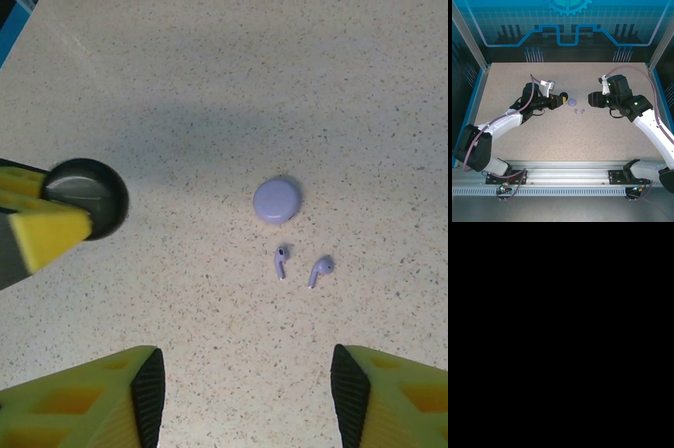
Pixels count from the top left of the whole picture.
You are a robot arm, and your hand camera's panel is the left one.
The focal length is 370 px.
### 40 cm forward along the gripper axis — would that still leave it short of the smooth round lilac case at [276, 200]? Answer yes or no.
No.

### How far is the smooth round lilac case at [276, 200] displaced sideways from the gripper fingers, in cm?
right 3

